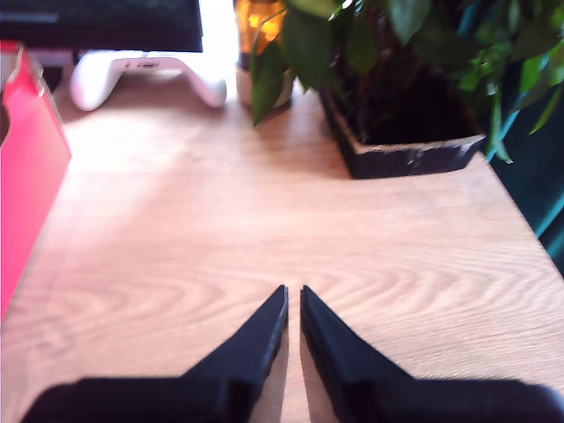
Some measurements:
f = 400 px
Prompt: Kindly provide the distance between point (397, 64) and point (334, 43). (in inches)
Response: 4.0 inches.

Prompt: Estimate the depth separation of point (397, 64) relative to point (210, 367). (in inches)
Response: 11.5 inches.

Prompt: Is point (334, 43) nearer to the camera than point (305, 298), or the other way round?
Response: Point (305, 298).

Prompt: What's the camera depth reading for point (442, 328)? (in inches)
Response: 11.1 inches.

Prompt: Give the depth of point (339, 193) relative to the camera. (in inches)
Response: 14.2 inches.

Prompt: Depth to point (10, 100), please. (in inches)
Response: 10.5 inches.

Prompt: Could you tell me how far apart point (10, 100) and point (210, 367) really are? (in inches)
Response: 10.7 inches.

Prompt: Point (305, 298) and point (442, 328): distance? (in inches)
Response: 7.9 inches.

